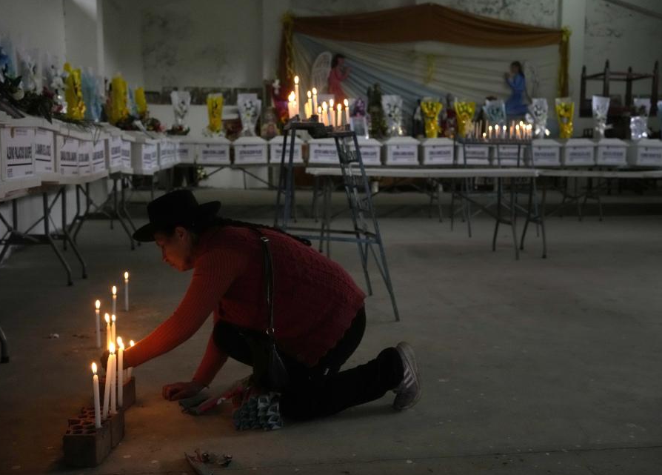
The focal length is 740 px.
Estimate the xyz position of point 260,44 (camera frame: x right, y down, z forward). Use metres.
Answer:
(-1.39, -3.79, 14.49)

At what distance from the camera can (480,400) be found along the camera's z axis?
2.87m

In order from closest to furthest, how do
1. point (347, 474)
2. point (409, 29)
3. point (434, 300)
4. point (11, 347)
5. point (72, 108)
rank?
point (347, 474)
point (11, 347)
point (434, 300)
point (72, 108)
point (409, 29)

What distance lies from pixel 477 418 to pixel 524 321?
159 cm

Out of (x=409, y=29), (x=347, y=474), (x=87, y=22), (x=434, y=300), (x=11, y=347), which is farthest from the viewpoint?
(x=409, y=29)

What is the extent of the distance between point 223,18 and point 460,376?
1259cm

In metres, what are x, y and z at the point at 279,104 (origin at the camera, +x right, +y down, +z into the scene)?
(-0.75, -1.93, 10.74)

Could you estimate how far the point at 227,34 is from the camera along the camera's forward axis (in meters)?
14.5

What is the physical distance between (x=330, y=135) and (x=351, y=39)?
10.8 meters

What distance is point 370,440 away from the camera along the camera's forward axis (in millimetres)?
2493

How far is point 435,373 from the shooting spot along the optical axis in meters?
3.21

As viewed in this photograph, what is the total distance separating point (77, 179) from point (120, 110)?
354 cm

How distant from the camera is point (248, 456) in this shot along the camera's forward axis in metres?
2.35

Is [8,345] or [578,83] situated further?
[578,83]

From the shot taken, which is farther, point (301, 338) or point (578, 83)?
point (578, 83)

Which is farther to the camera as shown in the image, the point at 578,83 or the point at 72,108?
the point at 578,83

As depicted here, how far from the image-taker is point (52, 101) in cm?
433

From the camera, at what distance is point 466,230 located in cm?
828

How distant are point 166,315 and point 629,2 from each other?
13.8 metres

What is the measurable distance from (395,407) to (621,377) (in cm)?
108

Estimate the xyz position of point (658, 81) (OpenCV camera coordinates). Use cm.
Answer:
(650, -310, 1462)

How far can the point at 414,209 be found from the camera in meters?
10.2

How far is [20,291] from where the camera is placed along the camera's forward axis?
15.9ft
